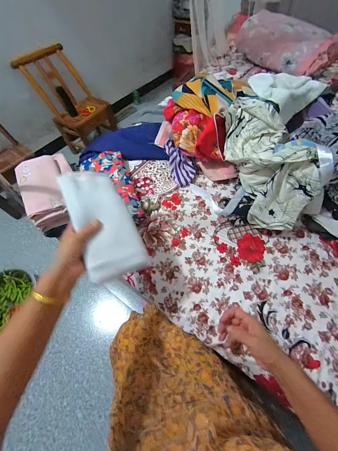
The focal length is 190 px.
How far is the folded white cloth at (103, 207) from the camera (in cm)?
38.8
